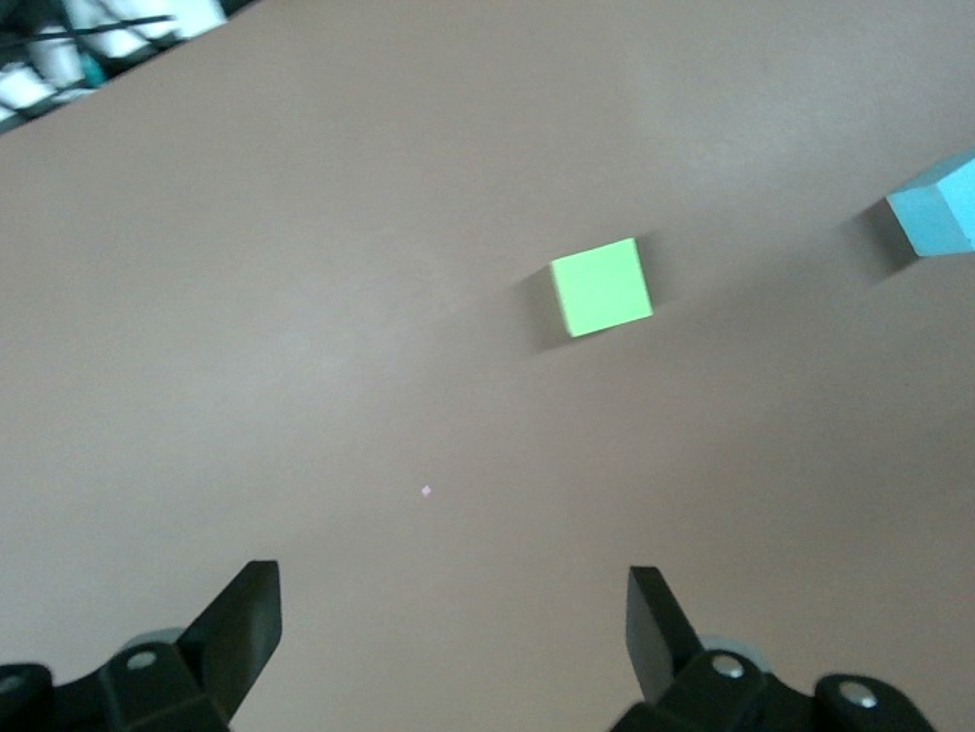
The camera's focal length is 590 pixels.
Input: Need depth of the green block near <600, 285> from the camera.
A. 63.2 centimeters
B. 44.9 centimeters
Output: B
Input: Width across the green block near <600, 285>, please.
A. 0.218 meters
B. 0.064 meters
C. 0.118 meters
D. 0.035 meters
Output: B
